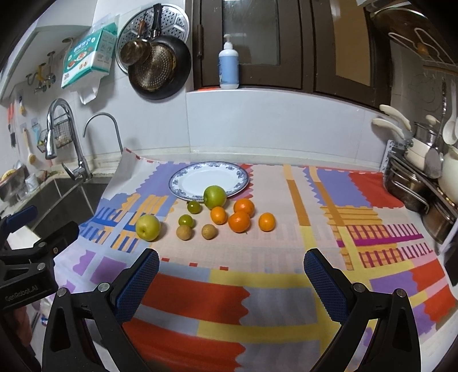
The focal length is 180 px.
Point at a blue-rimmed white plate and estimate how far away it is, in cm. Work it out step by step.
Pixel: (188, 184)
Endpoints: (169, 187), (247, 174)
Size in pixels = √((247 - 169)² + (187 - 174)²) = 79 px
Actual size ≈ 21.9 cm
Distance from the camera = focal length × actual size / size in pixels = 180 × 21.9 / 79 = 49.9 cm
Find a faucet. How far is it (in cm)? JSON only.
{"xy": [83, 171], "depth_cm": 55.0}
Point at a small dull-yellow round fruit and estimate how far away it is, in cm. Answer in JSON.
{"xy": [209, 230], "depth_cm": 30.5}
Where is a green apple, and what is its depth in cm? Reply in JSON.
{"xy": [148, 225], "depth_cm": 28.7}
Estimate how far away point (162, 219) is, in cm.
35.7
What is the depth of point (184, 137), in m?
0.556
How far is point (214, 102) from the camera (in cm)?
47.9
